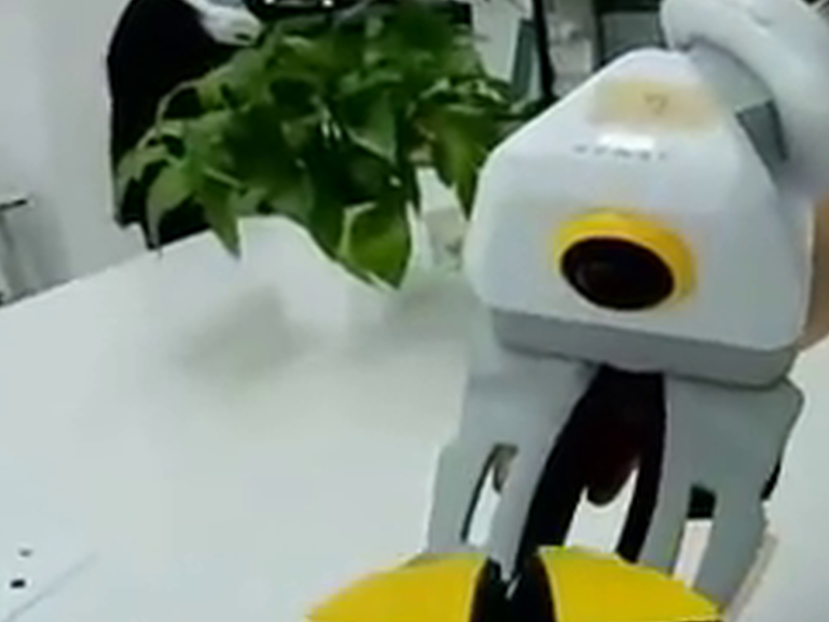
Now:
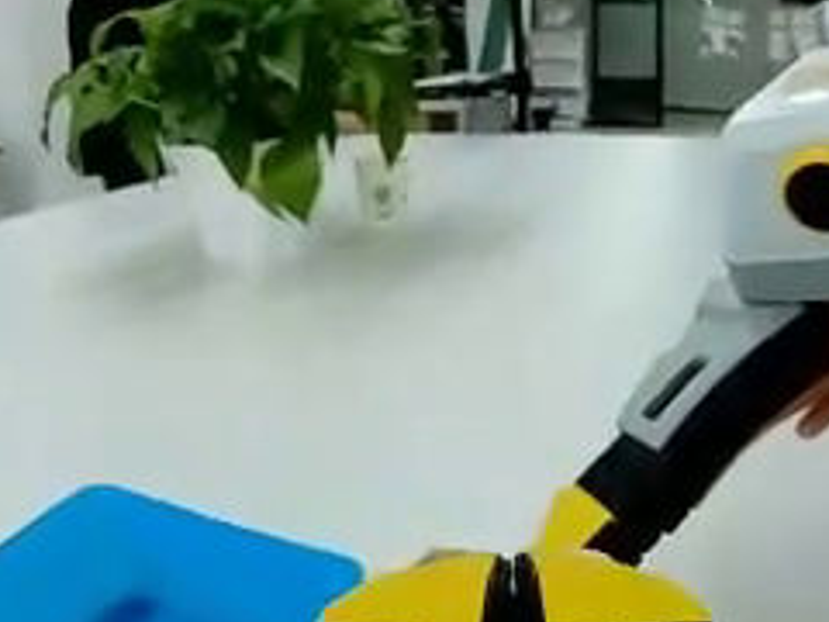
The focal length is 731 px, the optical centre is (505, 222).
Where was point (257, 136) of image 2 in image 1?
[344, 205]
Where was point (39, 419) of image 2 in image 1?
[174, 523]
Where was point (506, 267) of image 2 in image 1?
hidden
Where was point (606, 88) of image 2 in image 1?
hidden
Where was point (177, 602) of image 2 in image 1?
out of view
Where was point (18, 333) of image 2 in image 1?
[116, 421]
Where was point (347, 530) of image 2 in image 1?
hidden
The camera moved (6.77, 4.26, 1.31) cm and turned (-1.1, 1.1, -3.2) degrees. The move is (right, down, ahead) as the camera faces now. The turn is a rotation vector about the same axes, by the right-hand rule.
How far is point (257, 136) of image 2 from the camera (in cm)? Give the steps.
Match in image 1: (344, 205)
Lens distortion: too large to triangulate
Depth: about 62.2 cm
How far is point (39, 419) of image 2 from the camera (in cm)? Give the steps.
Match in image 1: (174, 523)
Lens distortion: too large to triangulate
Depth: about 36.9 cm
